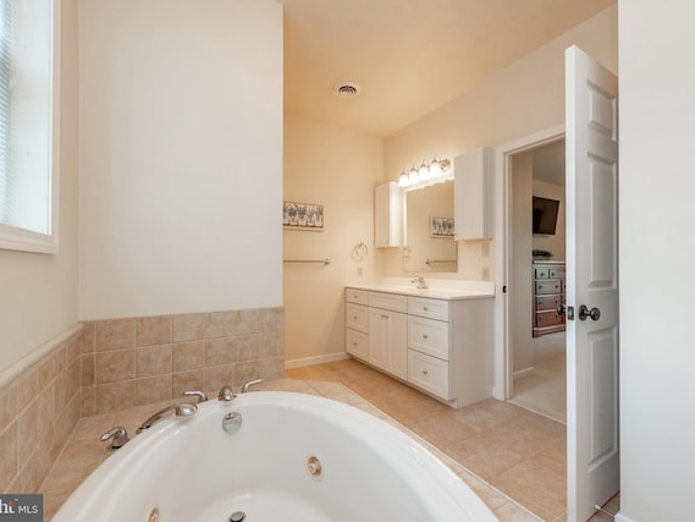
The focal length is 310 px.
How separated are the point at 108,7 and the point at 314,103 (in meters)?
1.85

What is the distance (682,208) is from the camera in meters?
1.07

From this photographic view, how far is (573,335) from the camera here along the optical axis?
124 centimetres

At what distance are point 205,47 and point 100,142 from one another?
0.72 m

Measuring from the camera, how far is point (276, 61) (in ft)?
5.80

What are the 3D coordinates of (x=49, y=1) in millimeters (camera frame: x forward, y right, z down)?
(1017, -976, -848)

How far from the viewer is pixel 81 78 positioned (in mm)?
1364

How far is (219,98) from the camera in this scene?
1.62 meters

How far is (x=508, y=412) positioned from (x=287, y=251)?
93.9 inches

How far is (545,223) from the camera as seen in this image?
4984 millimetres

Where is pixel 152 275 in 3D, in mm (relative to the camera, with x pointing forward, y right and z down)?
(1465, -924, 70)

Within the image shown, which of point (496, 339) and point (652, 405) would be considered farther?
point (496, 339)

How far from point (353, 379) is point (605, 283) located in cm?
215

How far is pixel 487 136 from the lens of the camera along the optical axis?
8.63 feet

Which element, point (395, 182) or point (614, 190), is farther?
point (395, 182)

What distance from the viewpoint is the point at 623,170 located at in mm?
1219

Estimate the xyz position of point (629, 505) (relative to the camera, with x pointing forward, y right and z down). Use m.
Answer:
(1.17, 1.08, 0.94)

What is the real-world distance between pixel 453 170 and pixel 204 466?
110 inches

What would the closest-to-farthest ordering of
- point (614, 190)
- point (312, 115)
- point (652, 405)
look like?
point (652, 405)
point (614, 190)
point (312, 115)

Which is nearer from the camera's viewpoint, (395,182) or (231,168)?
(231,168)

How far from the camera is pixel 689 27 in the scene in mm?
1062

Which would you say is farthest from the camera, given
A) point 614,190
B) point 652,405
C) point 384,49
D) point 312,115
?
point 312,115

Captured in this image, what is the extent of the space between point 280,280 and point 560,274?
16.6ft
